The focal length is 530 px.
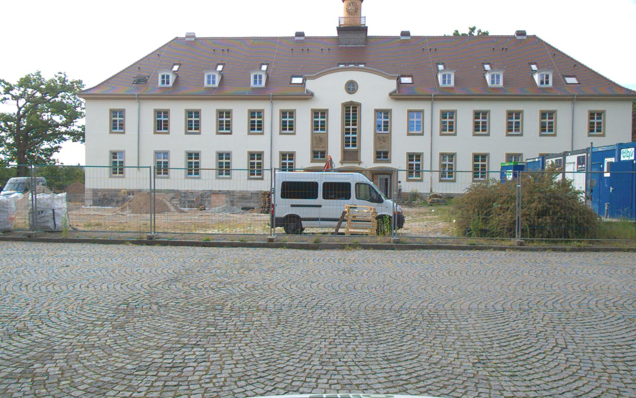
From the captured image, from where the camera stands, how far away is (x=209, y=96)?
162 ft

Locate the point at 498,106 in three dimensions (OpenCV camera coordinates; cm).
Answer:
(1584, -772, 4848)

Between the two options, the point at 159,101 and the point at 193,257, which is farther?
the point at 159,101

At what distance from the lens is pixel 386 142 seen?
4902 cm

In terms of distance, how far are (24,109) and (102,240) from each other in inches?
2975

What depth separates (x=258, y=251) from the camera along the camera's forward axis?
43.8 feet

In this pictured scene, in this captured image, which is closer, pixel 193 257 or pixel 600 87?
pixel 193 257

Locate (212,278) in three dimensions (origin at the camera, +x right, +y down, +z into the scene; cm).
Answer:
(-187, 133, 905)

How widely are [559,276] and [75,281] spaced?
826cm

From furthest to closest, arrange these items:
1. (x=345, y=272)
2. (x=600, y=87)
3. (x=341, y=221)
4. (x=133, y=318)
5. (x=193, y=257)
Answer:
(x=600, y=87) → (x=341, y=221) → (x=193, y=257) → (x=345, y=272) → (x=133, y=318)

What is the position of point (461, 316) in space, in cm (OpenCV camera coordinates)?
(168, 140, 647)

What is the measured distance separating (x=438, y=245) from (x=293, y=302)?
27.9 ft

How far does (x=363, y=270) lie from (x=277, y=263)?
6.11ft

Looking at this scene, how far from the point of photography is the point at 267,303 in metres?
7.15

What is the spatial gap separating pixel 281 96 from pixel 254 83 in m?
3.50

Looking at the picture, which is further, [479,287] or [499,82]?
[499,82]

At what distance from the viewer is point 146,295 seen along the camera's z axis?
24.7ft

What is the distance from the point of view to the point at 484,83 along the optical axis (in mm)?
49864

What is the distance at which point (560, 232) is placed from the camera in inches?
618

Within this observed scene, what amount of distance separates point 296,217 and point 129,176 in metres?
33.9

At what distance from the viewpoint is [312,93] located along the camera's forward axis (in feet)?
161

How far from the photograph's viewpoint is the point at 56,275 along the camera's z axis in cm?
903

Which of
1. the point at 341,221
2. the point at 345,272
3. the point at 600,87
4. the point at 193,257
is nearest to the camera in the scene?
the point at 345,272
